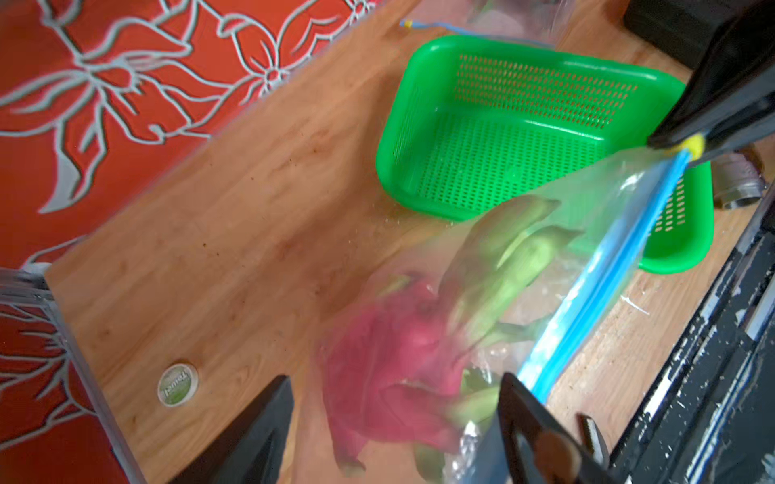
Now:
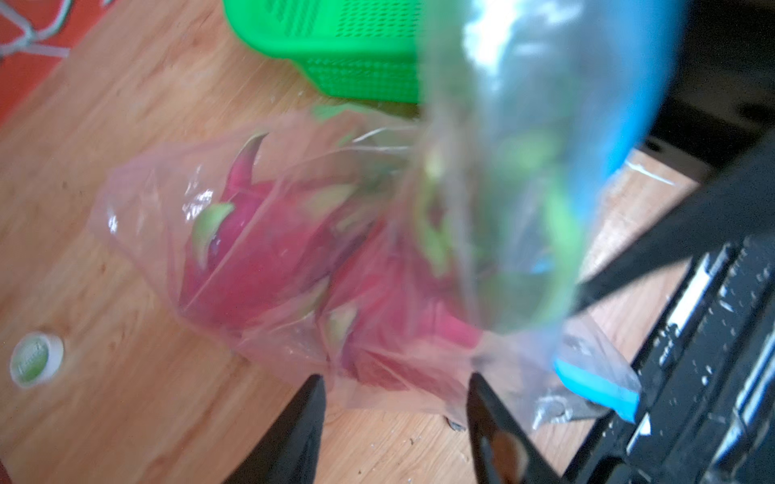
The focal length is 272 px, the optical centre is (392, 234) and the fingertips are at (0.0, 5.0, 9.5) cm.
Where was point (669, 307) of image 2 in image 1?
[644, 400]
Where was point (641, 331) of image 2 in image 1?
[627, 415]
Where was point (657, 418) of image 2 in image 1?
[636, 479]
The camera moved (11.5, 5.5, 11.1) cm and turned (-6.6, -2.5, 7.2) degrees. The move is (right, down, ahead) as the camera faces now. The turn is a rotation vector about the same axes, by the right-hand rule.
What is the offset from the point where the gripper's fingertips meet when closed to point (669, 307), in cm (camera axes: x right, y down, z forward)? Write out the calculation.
Same point in image 1: (644, 400)
Lens distortion: small, but non-square pixels can throw off triangulation
Depth ≈ 21.8 cm
Right of the camera ≈ 22.3 cm
Down from the camera ≈ 5.6 cm
Offset = (right, down, depth) - fingertips = (22.3, 5.6, 21.8) - (0.0, 5.0, 9.5) = (22.3, 0.6, 12.3) cm
Between the fingers? no
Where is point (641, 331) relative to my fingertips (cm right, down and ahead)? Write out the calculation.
Same point in image 1: (627, 415)
Lens distortion: small, but non-square pixels can throw off triangulation
Depth ≈ 21.6 cm
Right of the camera ≈ 19.9 cm
Down from the camera ≈ 7.3 cm
Offset = (right, down, depth) - fingertips = (19.9, 7.3, 21.6) - (0.0, 5.0, 9.5) = (19.9, 2.3, 12.1) cm
Between the fingers? no
